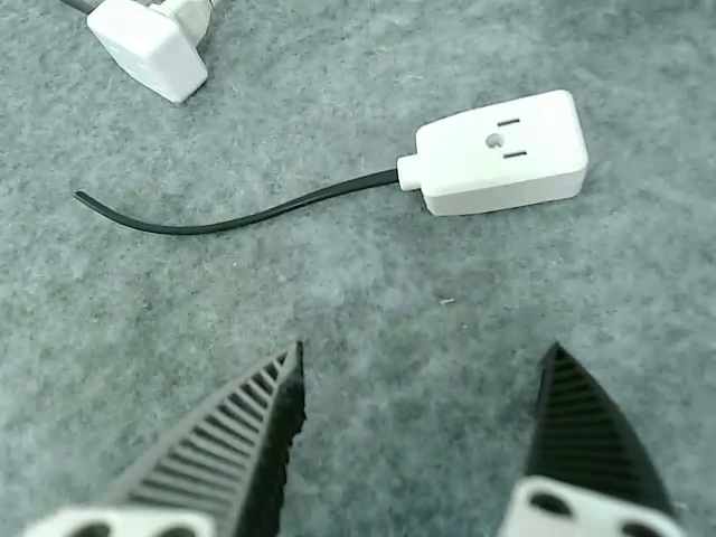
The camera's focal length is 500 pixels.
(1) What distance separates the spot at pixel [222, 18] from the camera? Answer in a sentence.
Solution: Seen from the camera, the spot at pixel [222, 18] lies at a depth of 0.23 meters.
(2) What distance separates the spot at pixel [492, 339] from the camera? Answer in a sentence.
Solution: Seen from the camera, the spot at pixel [492, 339] lies at a depth of 0.15 meters.
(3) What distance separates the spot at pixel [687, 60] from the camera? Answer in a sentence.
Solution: Seen from the camera, the spot at pixel [687, 60] lies at a depth of 0.17 meters.
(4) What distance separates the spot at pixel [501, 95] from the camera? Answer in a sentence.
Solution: Seen from the camera, the spot at pixel [501, 95] lies at a depth of 0.18 meters.
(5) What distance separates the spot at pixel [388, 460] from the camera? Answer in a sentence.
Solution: Seen from the camera, the spot at pixel [388, 460] lies at a depth of 0.15 meters.
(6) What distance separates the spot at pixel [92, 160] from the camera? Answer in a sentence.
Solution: Seen from the camera, the spot at pixel [92, 160] lies at a depth of 0.21 meters.
